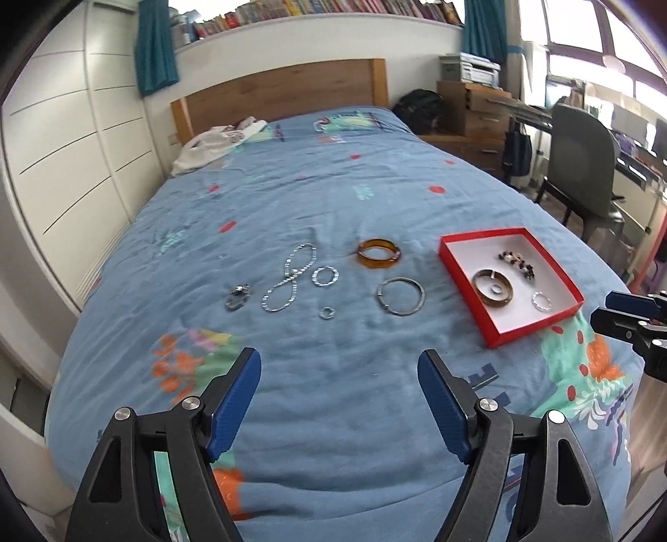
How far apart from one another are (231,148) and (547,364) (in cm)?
154.6

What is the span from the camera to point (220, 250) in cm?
50.6

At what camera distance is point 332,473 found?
20.8 cm

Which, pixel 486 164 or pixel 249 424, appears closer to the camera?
pixel 249 424

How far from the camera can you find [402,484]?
0.194 m

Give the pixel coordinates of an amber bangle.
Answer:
(378, 253)

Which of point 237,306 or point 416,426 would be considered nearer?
point 416,426

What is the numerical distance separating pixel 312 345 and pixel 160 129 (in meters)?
2.102

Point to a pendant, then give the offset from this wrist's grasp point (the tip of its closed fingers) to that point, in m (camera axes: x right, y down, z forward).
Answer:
(239,297), offset (-0.164, -0.012, 0.273)

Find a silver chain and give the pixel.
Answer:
[290, 277]

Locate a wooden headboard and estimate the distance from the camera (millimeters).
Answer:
[288,92], 1377 millimeters

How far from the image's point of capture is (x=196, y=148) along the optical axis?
120.2 centimetres

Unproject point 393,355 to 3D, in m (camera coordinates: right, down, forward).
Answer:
(0.069, 0.089, 0.307)

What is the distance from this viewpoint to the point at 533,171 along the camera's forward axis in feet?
4.739

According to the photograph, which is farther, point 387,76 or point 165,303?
point 387,76

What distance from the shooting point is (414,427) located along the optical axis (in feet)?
0.775

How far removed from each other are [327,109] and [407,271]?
1.647 m

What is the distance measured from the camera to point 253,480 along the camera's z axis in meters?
0.206

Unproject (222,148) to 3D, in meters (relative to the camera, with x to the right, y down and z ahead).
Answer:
(-0.646, -0.757, 1.184)

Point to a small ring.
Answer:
(327, 313)

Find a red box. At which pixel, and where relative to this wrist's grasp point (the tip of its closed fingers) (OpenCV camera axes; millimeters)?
(492,340), offset (201, 39, 153)

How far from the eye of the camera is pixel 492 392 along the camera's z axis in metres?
0.245

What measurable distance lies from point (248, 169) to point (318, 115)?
737mm
